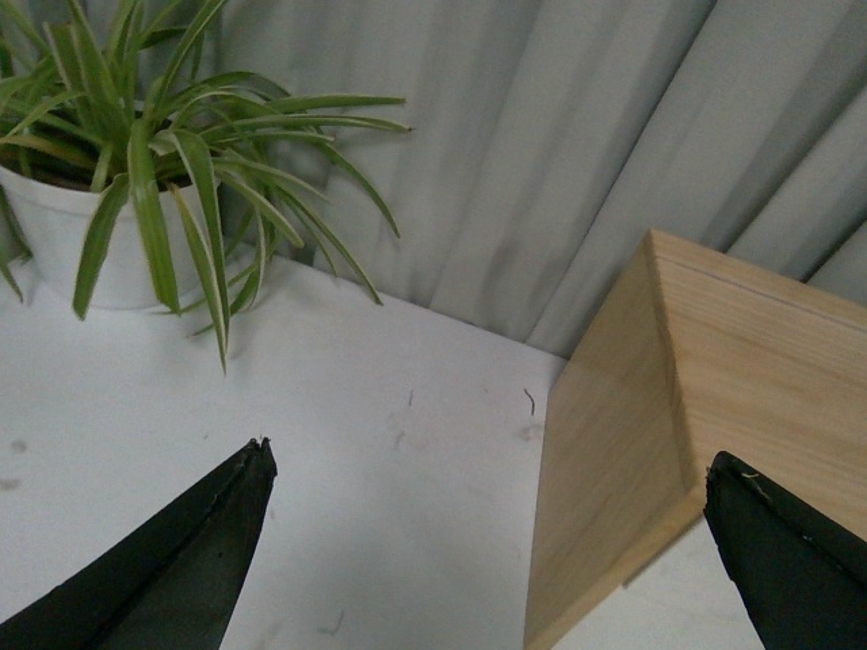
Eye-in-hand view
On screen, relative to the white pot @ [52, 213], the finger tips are lower.
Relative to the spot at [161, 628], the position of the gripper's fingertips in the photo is higher.
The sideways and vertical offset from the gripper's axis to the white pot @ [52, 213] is 29.4 centimetres left and 5.3 centimetres down.
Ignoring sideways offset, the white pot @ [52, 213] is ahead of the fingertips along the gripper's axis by 31.5 centimetres.
